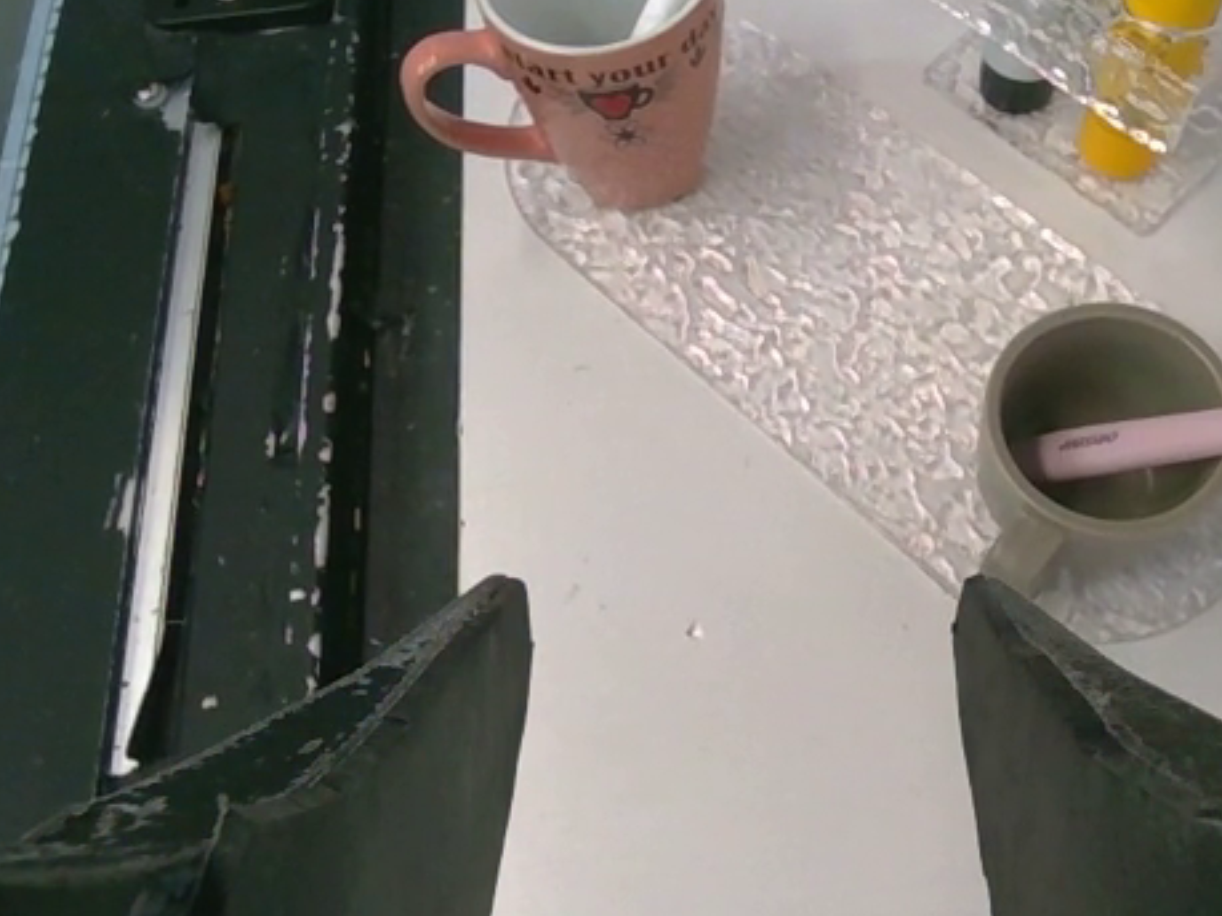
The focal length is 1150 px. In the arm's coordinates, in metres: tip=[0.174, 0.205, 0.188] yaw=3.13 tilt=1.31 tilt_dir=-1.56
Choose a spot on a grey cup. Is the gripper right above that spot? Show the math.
Grey cup: pixel (1100, 363)
Where the gripper would land: (794, 797)
Gap right in the image: about 0.088 m
Gap up in the image: about 0.111 m
Image right, in the arm's axes = (cos(yaw), sin(yaw)) = (cos(3.13), sin(3.13)) = (-1.000, 0.012)
Image up, in the arm's axes = (-sin(yaw), cos(yaw)) = (-0.012, -1.000)
Move = gap right * image right + gap up * image up = 0.088 * (-1.000, 0.012) + 0.111 * (-0.012, -1.000) = (-0.089, -0.110) m
Goal = tip + move = (0.174, 0.205) + (-0.089, -0.110) = (0.085, 0.095) m
Length of the move = sqrt((-0.089)^2 + (-0.110)^2) = 0.141 m
Lined up (within 0.02 m)? 0.141 >= 0.02, so no
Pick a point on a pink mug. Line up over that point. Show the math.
Pink mug: pixel (616, 94)
Where the gripper would land: (794, 797)
Gap right in the image: about -0.045 m
Gap up in the image: about 0.182 m
Image right, in the arm's axes = (cos(yaw), sin(yaw)) = (cos(3.13), sin(3.13)) = (-1.000, 0.012)
Image up, in the arm's axes = (-sin(yaw), cos(yaw)) = (-0.012, -1.000)
Move = gap right * image right + gap up * image up = -0.045 * (-1.000, 0.012) + 0.182 * (-0.012, -1.000) = (0.043, -0.183) m
Goal = tip + move = (0.174, 0.205) + (0.043, -0.183) = (0.217, 0.022) m
Length of the move = sqrt(0.043^2 + (-0.183)^2) = 0.188 m
Lined up before moving (within 0.02 m)? 0.188 >= 0.02, so no
